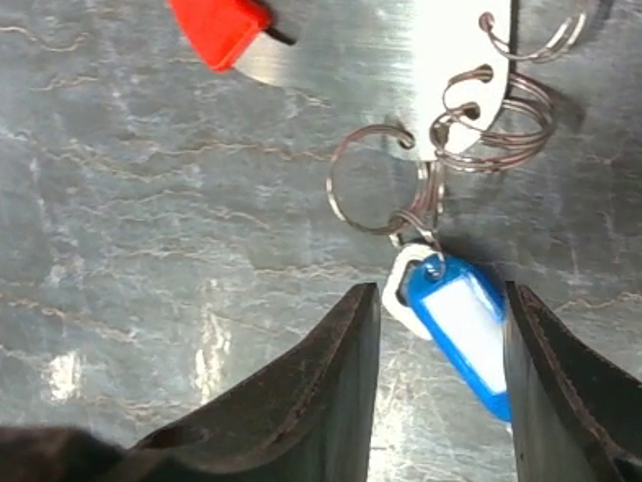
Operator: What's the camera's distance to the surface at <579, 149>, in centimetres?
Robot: Estimated at 13.8 centimetres.
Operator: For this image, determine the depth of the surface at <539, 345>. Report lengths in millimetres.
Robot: The depth is 104 millimetres.
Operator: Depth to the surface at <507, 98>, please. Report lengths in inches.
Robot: Roughly 5.5 inches.
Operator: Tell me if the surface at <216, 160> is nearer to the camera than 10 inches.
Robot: Yes.
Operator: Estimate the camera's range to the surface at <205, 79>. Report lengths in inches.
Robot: The depth is 7.1 inches.
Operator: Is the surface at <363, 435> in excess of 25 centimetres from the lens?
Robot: No.
